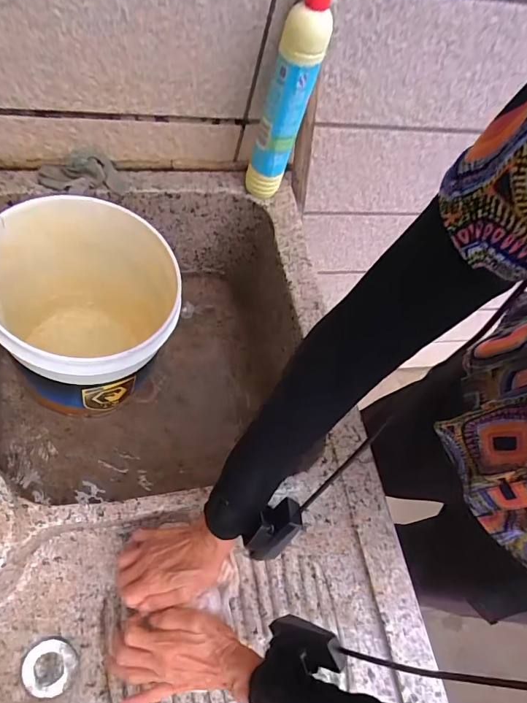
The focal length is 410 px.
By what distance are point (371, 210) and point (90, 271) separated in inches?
22.64

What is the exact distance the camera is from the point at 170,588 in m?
0.355

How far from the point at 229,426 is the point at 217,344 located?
0.552 ft

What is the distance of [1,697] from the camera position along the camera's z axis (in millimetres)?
327

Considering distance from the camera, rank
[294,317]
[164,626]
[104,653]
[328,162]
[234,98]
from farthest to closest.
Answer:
1. [328,162]
2. [234,98]
3. [294,317]
4. [104,653]
5. [164,626]

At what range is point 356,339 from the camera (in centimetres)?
34.4

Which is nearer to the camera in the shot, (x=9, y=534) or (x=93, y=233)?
(x=9, y=534)

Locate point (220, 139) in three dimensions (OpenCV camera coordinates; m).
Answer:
(-0.085, -0.321, 0.763)

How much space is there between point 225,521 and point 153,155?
0.620 m

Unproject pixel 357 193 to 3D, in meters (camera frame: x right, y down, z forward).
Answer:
(0.158, -0.272, 0.924)

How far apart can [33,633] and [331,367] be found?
0.440m

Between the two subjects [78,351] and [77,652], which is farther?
[78,351]

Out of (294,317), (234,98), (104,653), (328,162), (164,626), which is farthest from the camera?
(328,162)

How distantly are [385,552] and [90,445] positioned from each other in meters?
0.465

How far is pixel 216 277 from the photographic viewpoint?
890mm

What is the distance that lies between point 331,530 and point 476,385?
21.6 centimetres

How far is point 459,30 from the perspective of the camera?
2.378ft

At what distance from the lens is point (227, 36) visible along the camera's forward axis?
67.6cm

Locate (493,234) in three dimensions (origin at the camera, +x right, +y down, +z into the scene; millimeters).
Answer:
(105, -48, 242)

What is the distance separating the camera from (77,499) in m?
0.552

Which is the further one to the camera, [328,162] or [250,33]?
[328,162]

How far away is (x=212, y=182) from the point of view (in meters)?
0.766

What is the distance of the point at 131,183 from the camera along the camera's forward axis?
72.4 centimetres
